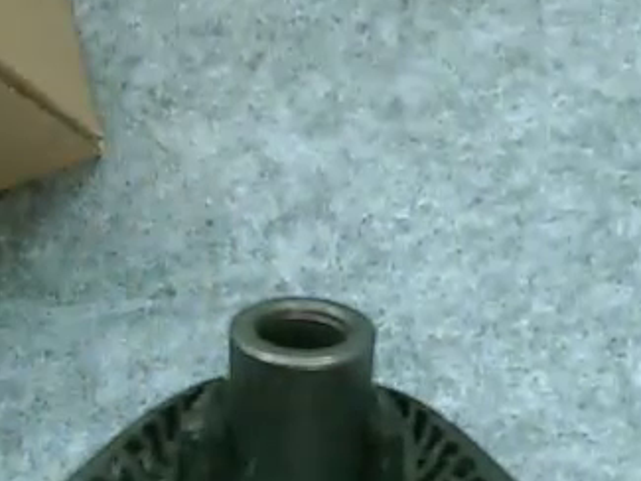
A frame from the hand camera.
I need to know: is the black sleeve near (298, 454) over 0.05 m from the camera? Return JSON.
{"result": true}
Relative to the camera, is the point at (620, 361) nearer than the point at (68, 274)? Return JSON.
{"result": true}
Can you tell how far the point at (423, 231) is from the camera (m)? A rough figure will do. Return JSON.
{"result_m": 0.18}
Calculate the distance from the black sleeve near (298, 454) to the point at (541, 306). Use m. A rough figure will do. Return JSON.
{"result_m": 0.08}
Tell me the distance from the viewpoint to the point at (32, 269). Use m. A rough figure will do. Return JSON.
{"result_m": 0.20}
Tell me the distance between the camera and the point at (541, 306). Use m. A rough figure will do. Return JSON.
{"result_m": 0.17}
